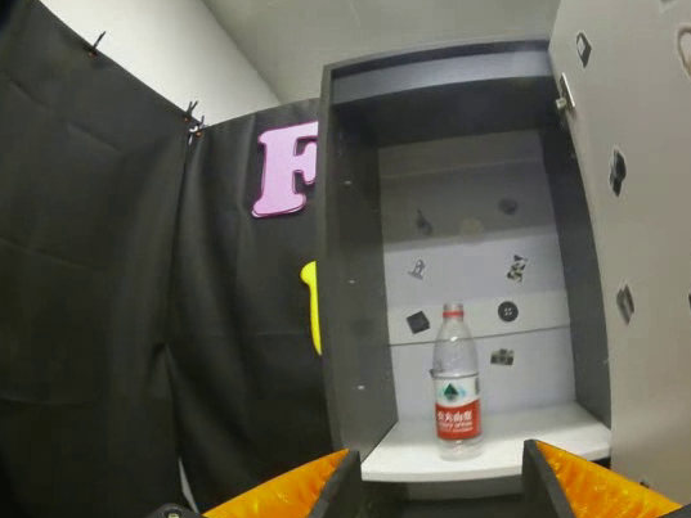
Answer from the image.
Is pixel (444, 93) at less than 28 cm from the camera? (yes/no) no
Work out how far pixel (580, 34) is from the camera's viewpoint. roughly 0.349 m
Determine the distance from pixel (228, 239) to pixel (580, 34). roughly 1.035 m
